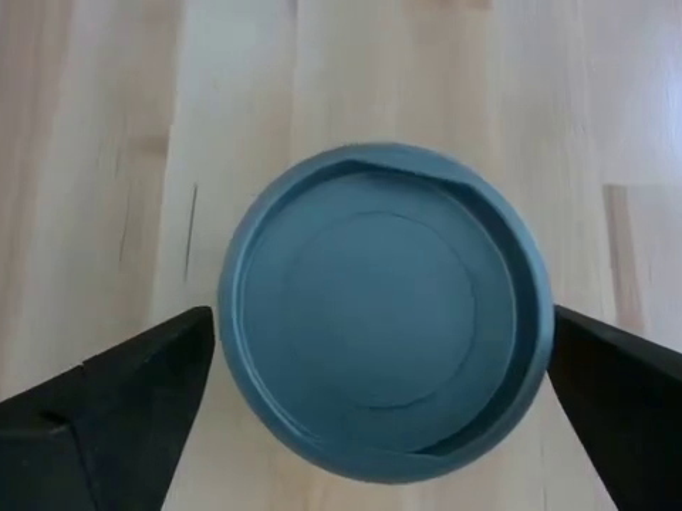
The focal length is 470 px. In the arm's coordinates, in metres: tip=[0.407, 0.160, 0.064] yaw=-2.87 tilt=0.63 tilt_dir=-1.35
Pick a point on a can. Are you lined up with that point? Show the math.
Can: at (387, 315)
Spot straight below the gripper: (387, 335)
Offset right in the image ~ -0.003 m
Offset up in the image ~ 0.002 m
Image right, in the arm's axes = (cos(yaw), sin(yaw)) = (cos(-2.87), sin(-2.87)) = (-0.963, -0.268)
Image up, in the arm's axes = (-sin(yaw), cos(yaw)) = (0.268, -0.963)
Move = offset right * image right + offset up * image up = -0.003 * (-0.963, -0.268) + 0.002 * (0.268, -0.963) = (0.003, -0.001) m
New position = tip + move = (0.407, 0.160) + (0.003, -0.001) = (0.410, 0.159) m
Length of the move = sqrt(0.003**2 + (-0.001)**2) = 0.003 m
Lined up (within 0.02 m)? 0.003 < 0.02, so yes
